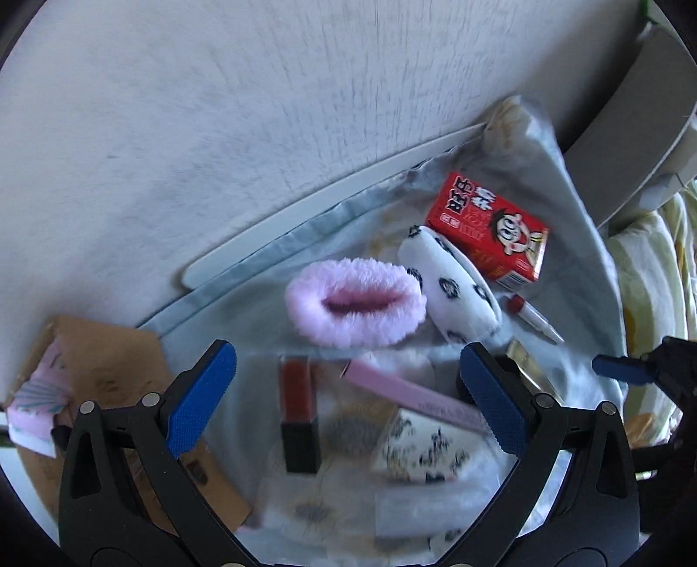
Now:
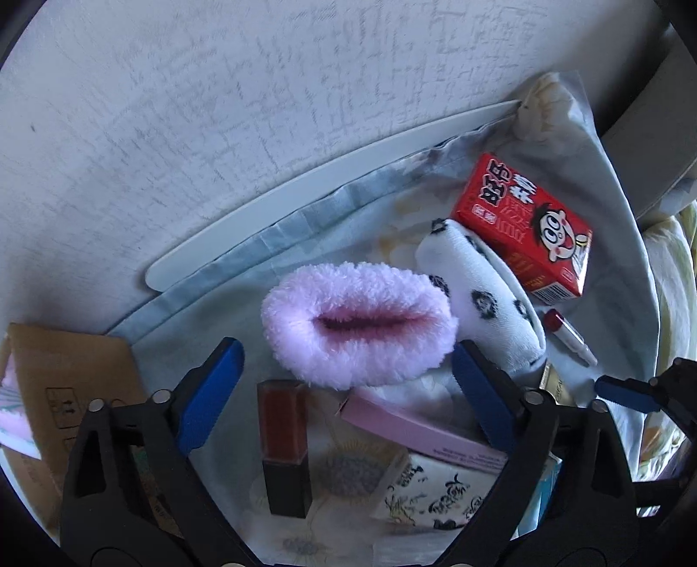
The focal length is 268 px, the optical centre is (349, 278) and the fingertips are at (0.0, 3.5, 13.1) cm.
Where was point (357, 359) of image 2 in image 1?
[354, 326]
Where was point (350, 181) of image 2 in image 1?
[346, 198]
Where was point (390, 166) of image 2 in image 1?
[377, 185]
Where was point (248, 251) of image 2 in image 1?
[267, 254]
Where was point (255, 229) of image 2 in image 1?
[273, 237]
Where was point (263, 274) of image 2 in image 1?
[280, 271]
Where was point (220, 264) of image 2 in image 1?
[245, 264]
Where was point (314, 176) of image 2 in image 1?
[319, 196]
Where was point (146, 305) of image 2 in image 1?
[177, 301]
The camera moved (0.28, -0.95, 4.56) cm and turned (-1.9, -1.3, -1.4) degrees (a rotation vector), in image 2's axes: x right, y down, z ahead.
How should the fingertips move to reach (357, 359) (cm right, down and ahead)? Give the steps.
In image 1: (354, 326)
Lens distortion: small
With the camera's turn undone = (354, 326) rotated by (1.9, 1.3, 1.4) degrees = (359, 317)
Disparity in y = 317 − 359 = -42 px
Pixels from centre = 317 − 278 = 39 px
Depth = (focal length × move down − pixels from centre × move ahead) ÷ disparity = (268 × (-0.95) − 39 × 4.56) ÷ (-42) = (-254.6 − 177.84) ÷ (-42) = -432.44 ÷ (-42) = 10.3 cm
Right of the camera = (x − centre x) × depth ÷ focal length = (357 − 349) × 10.3 ÷ 268 = 0.3 cm
Down from the camera = (y − centre y) × depth ÷ focal length = (359 − 278) × 10.3 ÷ 268 = 3.1 cm
From the fingertips = (right, down, depth) − fingertips = (0.3, 3.1, 10.3) − (0.0, 3.5, 13.1) = (0.3, -0.4, -2.8) cm
Between the fingers? maybe
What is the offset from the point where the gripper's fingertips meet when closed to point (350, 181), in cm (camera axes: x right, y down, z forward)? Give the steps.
In image 1: (346, 198)
Lens distortion: small
With the camera's turn undone = (346, 198) rotated by (1.9, 1.3, 1.4) degrees = (354, 188)
Disparity in y = 188 − 181 = 7 px, too small to triangulate
Estimated depth ≈ 15.2 cm
Right of the camera ≈ 0.1 cm
Down from the camera ≈ -5.7 cm
From the fingertips = (right, down, depth) − fingertips = (0.1, -5.7, 15.2) − (0.0, 3.5, 13.1) = (0.1, -9.2, 2.1) cm
Between the fingers? no
